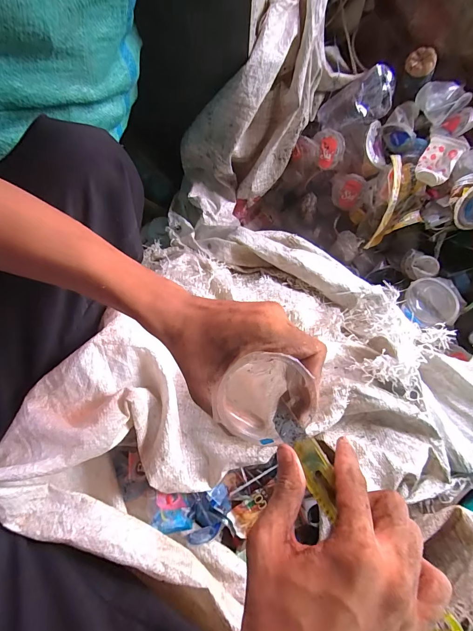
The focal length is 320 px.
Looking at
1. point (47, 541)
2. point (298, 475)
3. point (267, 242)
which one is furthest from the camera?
point (267, 242)

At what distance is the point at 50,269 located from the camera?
0.871 feet

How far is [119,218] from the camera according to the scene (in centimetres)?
35.6

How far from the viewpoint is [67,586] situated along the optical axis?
1.007 feet

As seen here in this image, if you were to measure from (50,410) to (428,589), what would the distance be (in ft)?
1.18

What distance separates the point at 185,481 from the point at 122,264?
267mm

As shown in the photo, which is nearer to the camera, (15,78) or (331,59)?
(15,78)

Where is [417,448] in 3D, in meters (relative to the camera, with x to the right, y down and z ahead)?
(0.246, 0.180, 0.436)

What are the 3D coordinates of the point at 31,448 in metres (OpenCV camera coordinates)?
(-0.212, 0.137, 0.332)

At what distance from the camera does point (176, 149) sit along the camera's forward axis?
2.403 feet

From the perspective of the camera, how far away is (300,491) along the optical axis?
0.21 metres

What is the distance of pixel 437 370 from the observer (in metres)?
0.51

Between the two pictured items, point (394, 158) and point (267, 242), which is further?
point (394, 158)

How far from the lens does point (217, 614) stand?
29.5cm

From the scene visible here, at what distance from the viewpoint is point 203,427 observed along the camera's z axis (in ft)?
1.42

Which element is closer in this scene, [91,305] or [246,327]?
[246,327]

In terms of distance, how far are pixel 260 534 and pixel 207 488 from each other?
0.23 m

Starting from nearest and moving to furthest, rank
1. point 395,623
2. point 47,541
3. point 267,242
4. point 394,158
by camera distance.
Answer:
point 395,623
point 47,541
point 267,242
point 394,158

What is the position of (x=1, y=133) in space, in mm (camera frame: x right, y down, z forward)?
(-288, -223, 393)

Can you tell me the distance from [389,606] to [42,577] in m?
0.32

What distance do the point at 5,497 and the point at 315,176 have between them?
2.486 feet

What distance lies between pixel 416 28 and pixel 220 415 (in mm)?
882

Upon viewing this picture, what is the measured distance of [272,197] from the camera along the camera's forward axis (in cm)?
80.5
